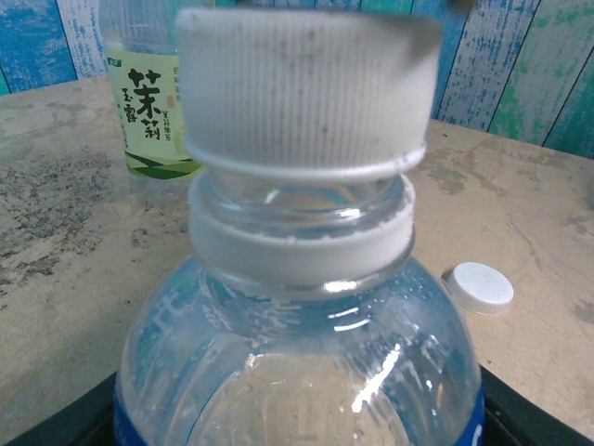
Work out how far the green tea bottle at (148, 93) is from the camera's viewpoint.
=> 0.231 meters
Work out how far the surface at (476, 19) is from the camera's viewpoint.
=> 0.504 meters
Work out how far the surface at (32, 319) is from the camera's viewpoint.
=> 0.195 meters
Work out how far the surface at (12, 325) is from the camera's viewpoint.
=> 0.191 meters
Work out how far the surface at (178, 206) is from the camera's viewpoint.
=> 0.294 meters
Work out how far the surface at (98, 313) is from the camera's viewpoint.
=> 0.202 meters
